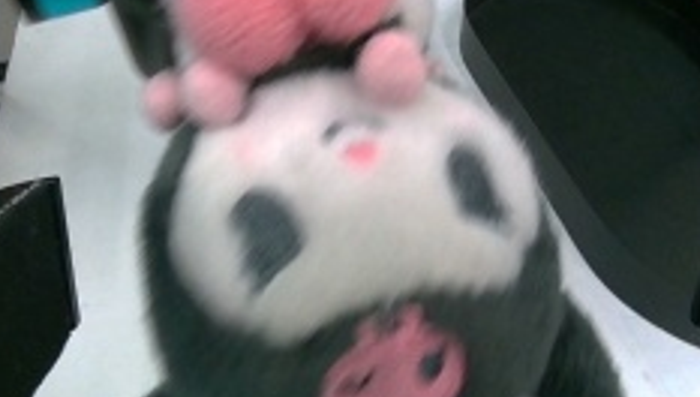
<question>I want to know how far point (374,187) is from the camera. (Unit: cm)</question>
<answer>7.0 cm</answer>
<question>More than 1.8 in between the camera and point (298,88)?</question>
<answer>yes</answer>
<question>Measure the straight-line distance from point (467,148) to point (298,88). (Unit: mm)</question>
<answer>20 mm</answer>
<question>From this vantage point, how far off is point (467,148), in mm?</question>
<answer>75 mm</answer>
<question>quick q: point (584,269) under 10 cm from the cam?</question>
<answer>no</answer>
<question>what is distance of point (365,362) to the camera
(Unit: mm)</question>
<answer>71 mm</answer>
